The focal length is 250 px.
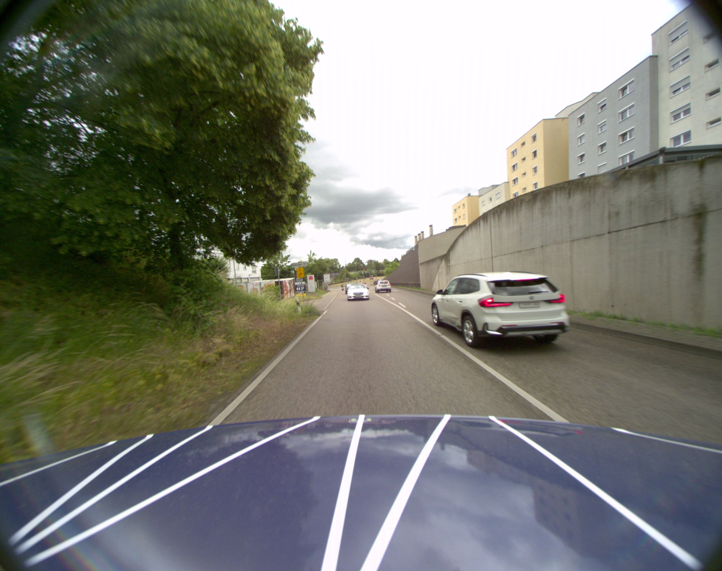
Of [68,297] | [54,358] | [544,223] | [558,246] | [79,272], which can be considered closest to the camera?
[54,358]

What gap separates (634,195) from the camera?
6.01 meters

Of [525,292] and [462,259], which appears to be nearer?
[525,292]

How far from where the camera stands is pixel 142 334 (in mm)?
5203

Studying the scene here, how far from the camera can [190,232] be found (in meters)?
7.94

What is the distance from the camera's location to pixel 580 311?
420 centimetres

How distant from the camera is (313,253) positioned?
195 feet

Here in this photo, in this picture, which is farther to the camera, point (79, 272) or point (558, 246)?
point (558, 246)

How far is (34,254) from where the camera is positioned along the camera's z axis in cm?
667

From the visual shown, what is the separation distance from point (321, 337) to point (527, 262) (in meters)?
8.68

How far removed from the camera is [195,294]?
21.2 feet

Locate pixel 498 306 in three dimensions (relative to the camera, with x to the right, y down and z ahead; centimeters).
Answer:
(238, 32, 443)

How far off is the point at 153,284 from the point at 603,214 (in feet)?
46.5

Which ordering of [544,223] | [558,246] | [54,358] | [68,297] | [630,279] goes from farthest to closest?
1. [544,223]
2. [558,246]
3. [630,279]
4. [68,297]
5. [54,358]

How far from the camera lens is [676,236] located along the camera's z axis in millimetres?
5262

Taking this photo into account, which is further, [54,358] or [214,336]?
[214,336]

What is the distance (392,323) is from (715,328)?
6577 millimetres

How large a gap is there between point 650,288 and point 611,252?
4.19 feet

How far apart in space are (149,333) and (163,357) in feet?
6.09

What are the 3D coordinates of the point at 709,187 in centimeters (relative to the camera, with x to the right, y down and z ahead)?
(643, -186, 469)

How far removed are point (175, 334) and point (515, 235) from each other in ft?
40.8

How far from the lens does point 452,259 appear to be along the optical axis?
19.4 metres

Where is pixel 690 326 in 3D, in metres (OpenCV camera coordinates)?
(6.54, 0.76, 5.06)
